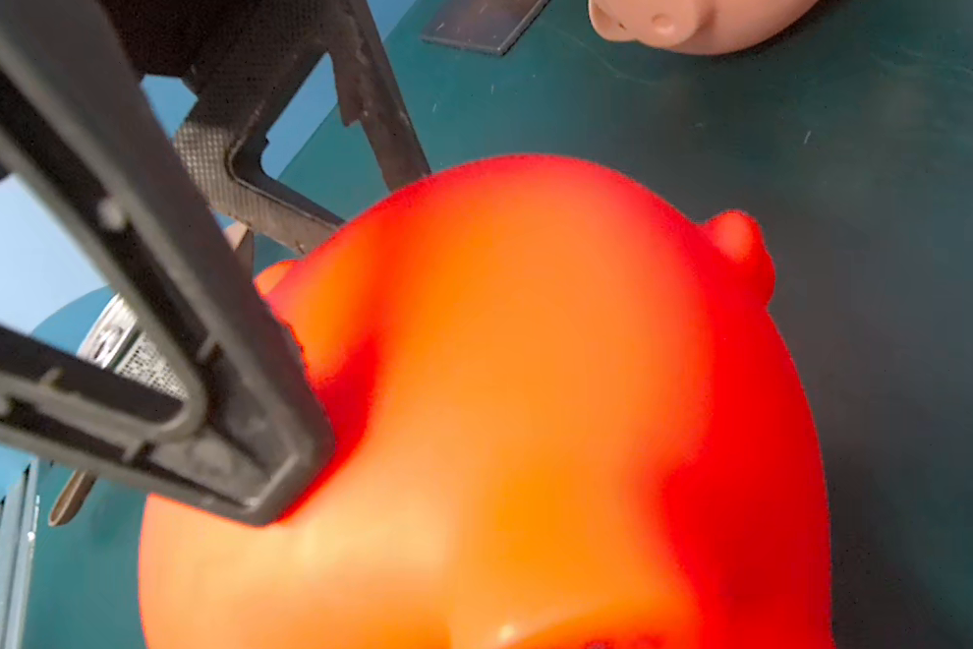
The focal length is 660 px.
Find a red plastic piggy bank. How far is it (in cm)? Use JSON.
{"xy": [559, 517], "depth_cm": 7.3}
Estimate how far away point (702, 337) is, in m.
0.086
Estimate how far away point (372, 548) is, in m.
0.080
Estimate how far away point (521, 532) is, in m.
0.073
